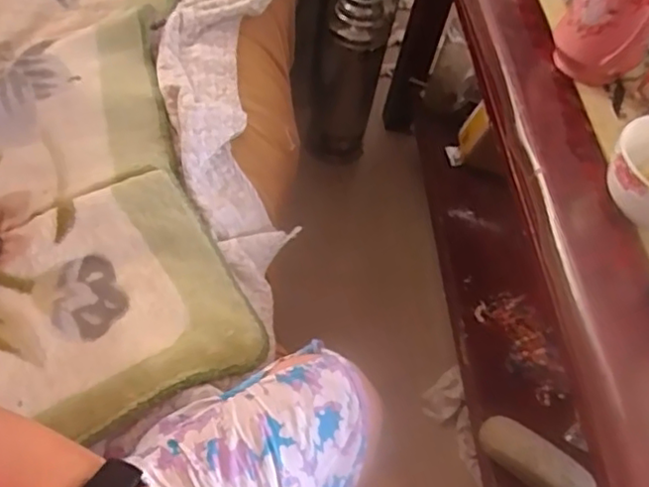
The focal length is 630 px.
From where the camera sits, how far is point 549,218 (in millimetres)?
676

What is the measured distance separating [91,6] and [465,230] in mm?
679

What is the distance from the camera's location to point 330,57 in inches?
50.70

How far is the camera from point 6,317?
0.58 meters

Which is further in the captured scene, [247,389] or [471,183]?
[471,183]

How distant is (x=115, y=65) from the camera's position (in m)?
0.75

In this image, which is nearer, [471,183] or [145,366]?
[145,366]

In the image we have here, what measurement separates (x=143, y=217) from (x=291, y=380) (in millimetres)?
252

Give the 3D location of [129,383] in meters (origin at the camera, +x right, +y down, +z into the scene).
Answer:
(-0.176, 0.126, 0.545)

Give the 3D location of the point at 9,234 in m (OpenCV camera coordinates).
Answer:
(-0.329, -0.010, 0.634)

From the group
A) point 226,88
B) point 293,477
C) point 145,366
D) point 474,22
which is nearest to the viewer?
point 293,477

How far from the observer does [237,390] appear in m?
0.53

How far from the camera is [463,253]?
3.533 feet

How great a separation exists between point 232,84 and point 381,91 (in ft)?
2.51

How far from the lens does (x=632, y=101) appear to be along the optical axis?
31.66 inches

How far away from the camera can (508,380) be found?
95.1 centimetres

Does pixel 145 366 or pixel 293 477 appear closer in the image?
pixel 293 477

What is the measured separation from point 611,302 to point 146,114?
525mm

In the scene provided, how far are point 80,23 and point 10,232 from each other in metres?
0.34

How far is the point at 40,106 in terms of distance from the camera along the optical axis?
0.72 m

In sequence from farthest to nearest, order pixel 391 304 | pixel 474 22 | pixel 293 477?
pixel 391 304, pixel 474 22, pixel 293 477

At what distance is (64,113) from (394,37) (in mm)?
1073

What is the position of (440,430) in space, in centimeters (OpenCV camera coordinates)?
(17.9, 29.4, 98.6)
